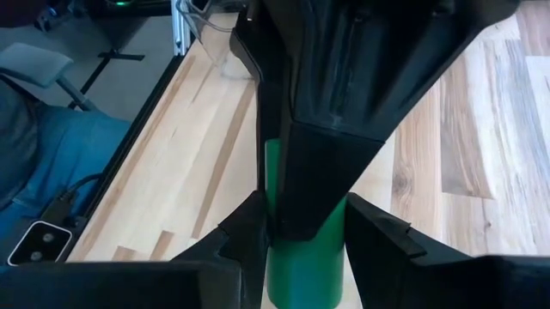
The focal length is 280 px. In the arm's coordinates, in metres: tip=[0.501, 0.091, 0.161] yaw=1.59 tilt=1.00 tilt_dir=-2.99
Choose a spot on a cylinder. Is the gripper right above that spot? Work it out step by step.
Cylinder: at (306, 270)
Going straight down, the gripper lands at: (308, 204)
Offset right in the picture ≈ -0.002 m
Offset up in the picture ≈ -0.026 m
Picture right, in the arm's axes = (cos(yaw), sin(yaw)) = (cos(1.59), sin(1.59)) = (-0.019, 1.000)
Picture up, in the arm's axes = (-sin(yaw), cos(yaw)) = (-1.000, -0.019)
Move = offset right × picture right + offset up × picture up = -0.002 × (-0.019, 1.000) + (-0.026) × (-1.000, -0.019) = (0.026, -0.002) m
Target = tip + move = (0.501, 0.091) + (0.026, -0.002) = (0.527, 0.089) m
Distance to move = √(0.026² + (-0.002)²) = 0.026 m
Lined up (within 0.02 m)? 0.026 ≥ 0.02, so no
